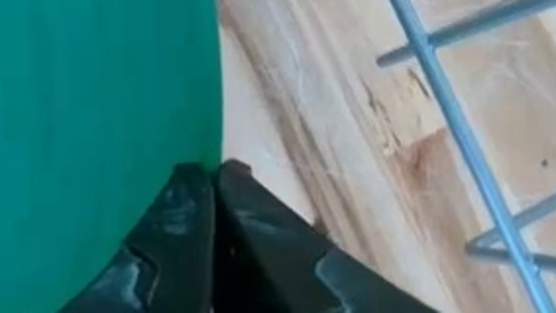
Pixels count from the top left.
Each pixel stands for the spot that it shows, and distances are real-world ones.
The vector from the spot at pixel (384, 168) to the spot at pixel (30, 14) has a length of 168 mm.
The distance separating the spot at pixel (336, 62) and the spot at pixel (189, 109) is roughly 145 mm.
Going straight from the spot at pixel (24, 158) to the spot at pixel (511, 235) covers 130 mm.
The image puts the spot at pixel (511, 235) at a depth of 190 mm.
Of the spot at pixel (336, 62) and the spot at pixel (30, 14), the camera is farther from the spot at pixel (336, 62).
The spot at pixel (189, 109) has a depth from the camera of 125 mm.
